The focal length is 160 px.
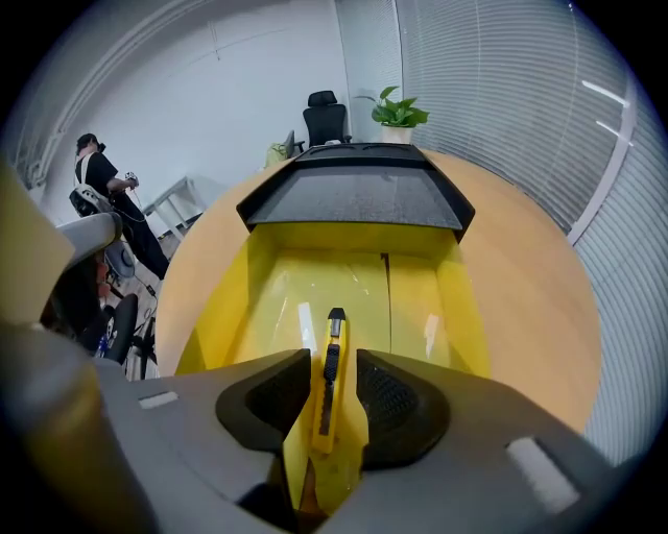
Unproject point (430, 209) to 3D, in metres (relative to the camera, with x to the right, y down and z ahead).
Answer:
(0.086, -0.053, 0.123)

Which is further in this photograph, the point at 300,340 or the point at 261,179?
the point at 261,179

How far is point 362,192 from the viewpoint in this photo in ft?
0.50

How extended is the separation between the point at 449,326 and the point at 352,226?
4.81 inches

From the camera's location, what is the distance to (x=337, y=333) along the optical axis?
0.12 metres

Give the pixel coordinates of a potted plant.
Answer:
(397,110)

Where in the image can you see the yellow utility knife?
(329, 377)

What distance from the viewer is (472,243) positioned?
0.17 metres

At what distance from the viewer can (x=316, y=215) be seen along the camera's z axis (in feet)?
0.44

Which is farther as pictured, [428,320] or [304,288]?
[304,288]

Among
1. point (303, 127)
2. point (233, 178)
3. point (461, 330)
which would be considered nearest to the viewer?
point (461, 330)

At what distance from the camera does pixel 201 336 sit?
98mm

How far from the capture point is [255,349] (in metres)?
0.12

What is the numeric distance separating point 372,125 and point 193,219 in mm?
2774

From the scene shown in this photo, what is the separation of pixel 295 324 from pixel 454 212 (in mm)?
172

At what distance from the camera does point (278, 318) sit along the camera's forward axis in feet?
0.45

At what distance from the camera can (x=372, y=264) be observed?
0.524ft

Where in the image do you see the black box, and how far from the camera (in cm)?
[355,197], 14.6 cm

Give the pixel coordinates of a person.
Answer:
(99, 178)

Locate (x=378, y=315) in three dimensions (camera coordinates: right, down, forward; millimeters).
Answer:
(38, 40, 129)

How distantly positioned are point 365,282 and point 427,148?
1.00 metres
